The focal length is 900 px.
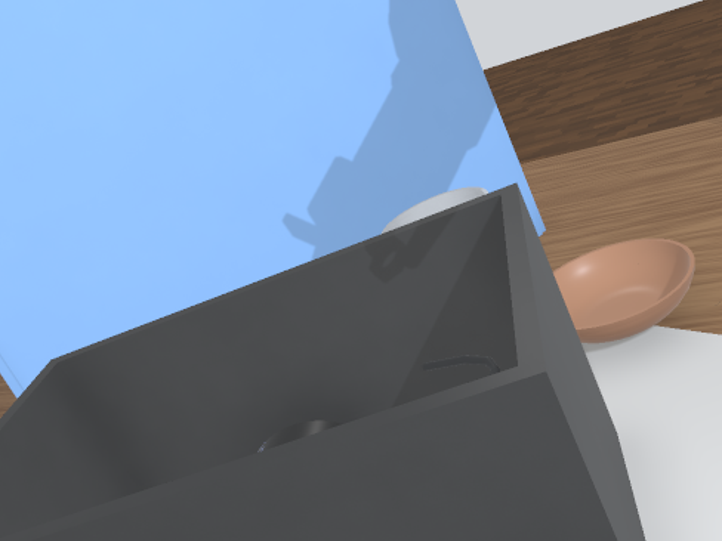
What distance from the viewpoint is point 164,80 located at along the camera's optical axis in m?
0.687

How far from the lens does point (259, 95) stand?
72.0 cm

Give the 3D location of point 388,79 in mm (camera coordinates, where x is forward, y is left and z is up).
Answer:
(766, -24, 163)

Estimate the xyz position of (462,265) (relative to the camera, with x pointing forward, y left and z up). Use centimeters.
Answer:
(49.1, -5.6, 0.3)

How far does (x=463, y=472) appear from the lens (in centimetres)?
31.6

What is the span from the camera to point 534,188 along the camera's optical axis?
0.981 meters

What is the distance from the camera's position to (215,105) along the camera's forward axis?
27.78 inches

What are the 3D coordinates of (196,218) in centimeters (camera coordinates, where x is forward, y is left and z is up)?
(71.1, 12.9, 4.1)

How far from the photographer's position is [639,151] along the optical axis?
0.943m

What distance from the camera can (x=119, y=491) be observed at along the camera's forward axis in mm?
557

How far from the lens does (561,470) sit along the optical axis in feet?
1.021

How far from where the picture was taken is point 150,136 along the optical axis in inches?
27.07
